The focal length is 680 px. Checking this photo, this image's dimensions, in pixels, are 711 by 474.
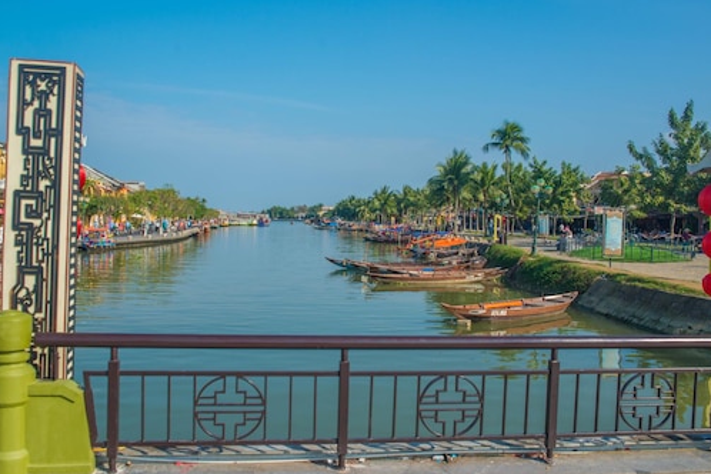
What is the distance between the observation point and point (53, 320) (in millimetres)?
5477

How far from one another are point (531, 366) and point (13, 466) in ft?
46.6

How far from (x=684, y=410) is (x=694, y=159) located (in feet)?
85.9

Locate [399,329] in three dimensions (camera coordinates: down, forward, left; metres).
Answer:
(2.96, 21.96, -1.40)

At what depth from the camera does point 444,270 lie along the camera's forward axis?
117 feet

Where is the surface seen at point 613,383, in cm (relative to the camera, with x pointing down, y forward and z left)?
(303, 1419, -534)

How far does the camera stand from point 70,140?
17.9 feet

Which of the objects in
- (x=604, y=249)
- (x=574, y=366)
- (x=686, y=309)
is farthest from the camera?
(x=604, y=249)

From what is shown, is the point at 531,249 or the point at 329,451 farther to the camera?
the point at 531,249

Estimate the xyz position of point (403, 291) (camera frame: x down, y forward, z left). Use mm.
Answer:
(2593, 32176, -2257)

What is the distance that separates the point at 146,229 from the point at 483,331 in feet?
198

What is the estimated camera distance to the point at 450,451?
4948 mm

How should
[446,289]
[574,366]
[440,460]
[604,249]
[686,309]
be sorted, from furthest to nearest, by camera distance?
[446,289] > [604,249] > [686,309] > [574,366] > [440,460]

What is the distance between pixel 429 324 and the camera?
2279 centimetres

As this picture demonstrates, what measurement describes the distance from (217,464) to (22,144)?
2921 millimetres

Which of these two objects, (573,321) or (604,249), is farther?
(604,249)

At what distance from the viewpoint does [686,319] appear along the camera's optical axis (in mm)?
19859

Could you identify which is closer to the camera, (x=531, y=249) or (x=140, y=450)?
(x=140, y=450)

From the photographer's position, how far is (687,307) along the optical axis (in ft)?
66.0

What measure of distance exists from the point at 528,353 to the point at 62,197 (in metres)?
15.1

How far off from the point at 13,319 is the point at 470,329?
60.0 feet

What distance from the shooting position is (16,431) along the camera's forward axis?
170 inches

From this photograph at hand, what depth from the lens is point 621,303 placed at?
23.8m
